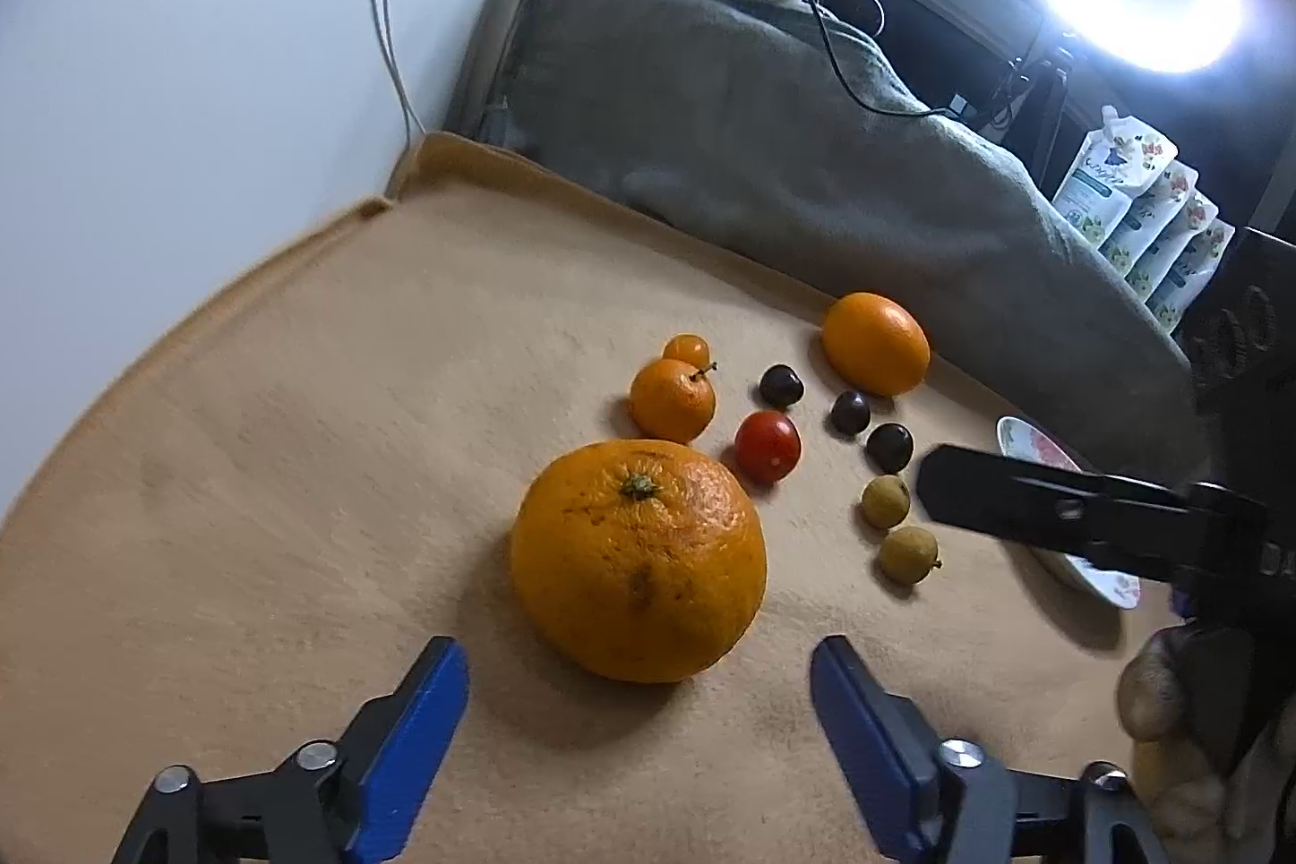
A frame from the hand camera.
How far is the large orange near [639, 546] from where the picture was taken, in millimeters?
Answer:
133 millimeters
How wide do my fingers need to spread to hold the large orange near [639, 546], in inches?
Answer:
2.7 inches
